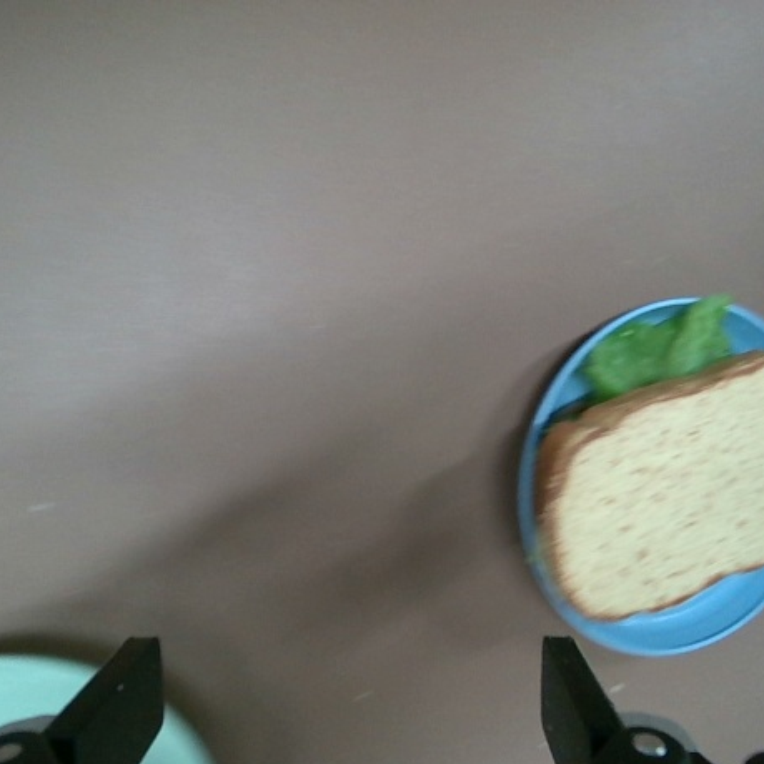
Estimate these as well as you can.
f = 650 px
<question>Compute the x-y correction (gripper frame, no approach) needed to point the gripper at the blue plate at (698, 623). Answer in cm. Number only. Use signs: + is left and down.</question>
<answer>-18.9, 8.4</answer>
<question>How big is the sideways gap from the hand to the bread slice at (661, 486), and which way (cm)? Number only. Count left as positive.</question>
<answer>-13.9</answer>
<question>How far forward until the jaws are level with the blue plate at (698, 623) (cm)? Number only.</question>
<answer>20.8</answer>
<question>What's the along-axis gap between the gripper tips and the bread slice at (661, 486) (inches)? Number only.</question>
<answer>5.9</answer>
